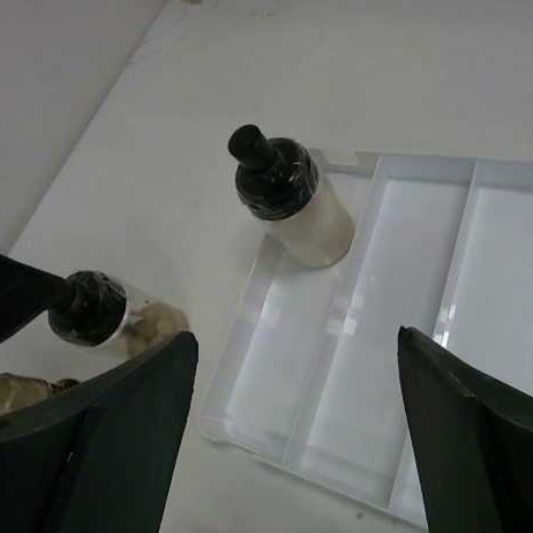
> Quick check: width of the black cap located at (249,147)? I need it in cm. Answer in JSON.
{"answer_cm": 3.1}
> Estimate depth: the black cap located at (249,147). I need it in cm. Answer in JSON.
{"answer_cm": 28.9}
